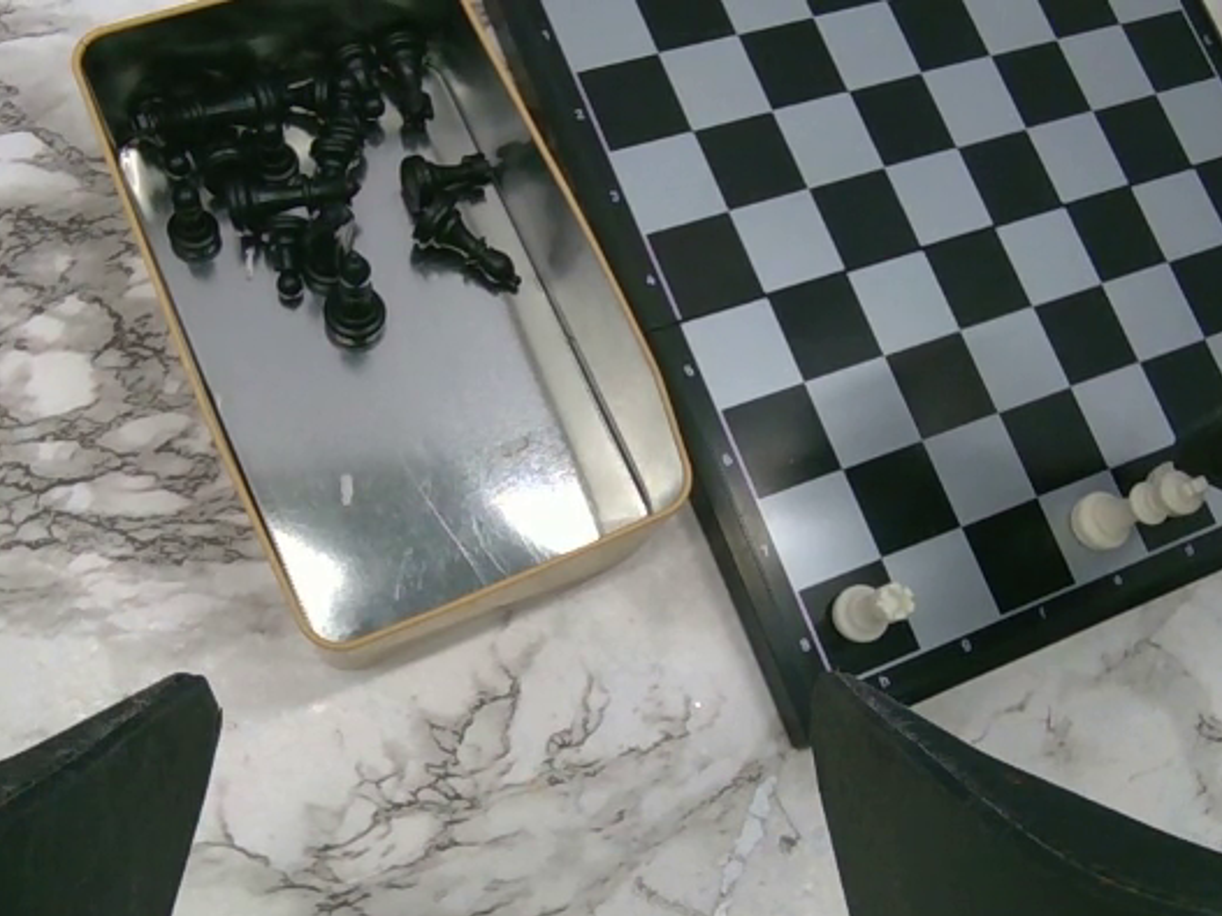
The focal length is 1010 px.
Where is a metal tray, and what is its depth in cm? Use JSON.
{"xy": [457, 462], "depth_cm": 31.8}
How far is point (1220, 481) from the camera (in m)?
0.308
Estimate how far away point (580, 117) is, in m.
0.338
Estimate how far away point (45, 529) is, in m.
0.296
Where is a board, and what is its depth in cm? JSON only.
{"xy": [970, 253], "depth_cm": 35.3}
